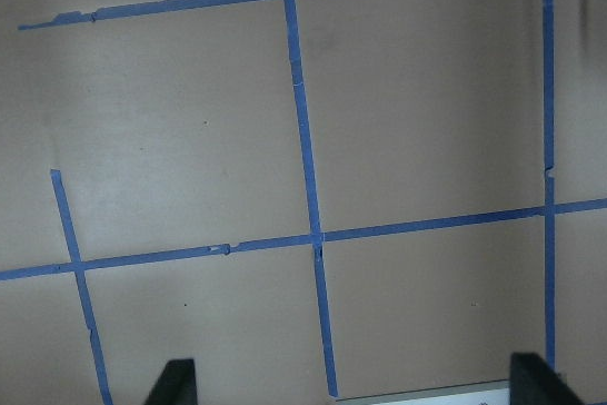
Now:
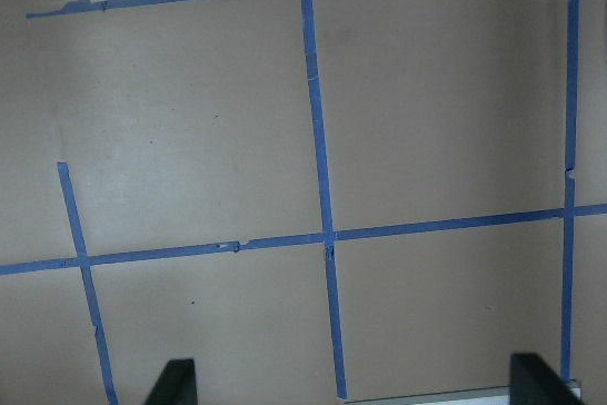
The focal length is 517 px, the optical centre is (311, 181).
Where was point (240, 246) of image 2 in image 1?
[231, 248]
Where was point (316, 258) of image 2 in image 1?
[305, 259]
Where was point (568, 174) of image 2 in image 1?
[548, 173]
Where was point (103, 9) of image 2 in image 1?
[93, 20]
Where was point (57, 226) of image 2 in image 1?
[51, 232]
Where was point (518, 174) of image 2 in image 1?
[499, 173]
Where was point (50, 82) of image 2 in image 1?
[42, 92]
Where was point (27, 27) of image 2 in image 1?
[19, 39]
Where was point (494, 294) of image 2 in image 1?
[478, 291]
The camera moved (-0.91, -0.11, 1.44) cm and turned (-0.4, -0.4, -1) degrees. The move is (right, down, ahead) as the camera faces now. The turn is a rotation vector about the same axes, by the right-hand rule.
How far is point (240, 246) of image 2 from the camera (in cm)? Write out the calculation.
Same point in image 1: (231, 248)
Lens distortion: small
Corrected for the turn = (231, 248) rotated by (0.4, 0.4, 1) degrees = (234, 243)
Shift in x = 234 − 240 = -6 px, too small to triangulate
Depth by eye ≈ 51.8 cm
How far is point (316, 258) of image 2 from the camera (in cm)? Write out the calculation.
Same point in image 1: (305, 259)
Lens distortion: small
Corrected for the turn = (305, 259) rotated by (0.4, 0.4, 1) degrees = (307, 255)
Shift in x = 307 − 316 = -9 px, too small to triangulate
Depth by eye ≈ 52.2 cm
